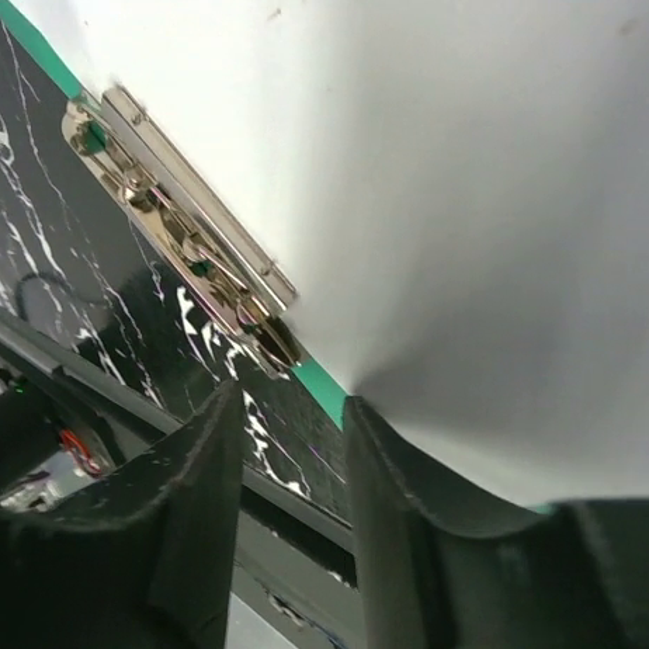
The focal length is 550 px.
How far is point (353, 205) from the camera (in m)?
0.108
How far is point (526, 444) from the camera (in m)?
0.112
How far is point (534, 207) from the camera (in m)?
0.083
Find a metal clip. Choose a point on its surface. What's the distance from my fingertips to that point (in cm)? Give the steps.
Where the fingertips would meet: at (288, 406), depth ≈ 14.9 cm
Metal clip: at (122, 146), depth ≈ 15.1 cm
Forward = object depth − fingertip depth = 15.1 − 14.9 = 0.2 cm
Right of the fingertips ≈ -4.6 cm
Down from the fingertips ≈ -7.1 cm
Straight-line distance = √(forward² + right² + down²) = √(0.2² + (-4.6)² + (-7.1)²) = 8.5 cm
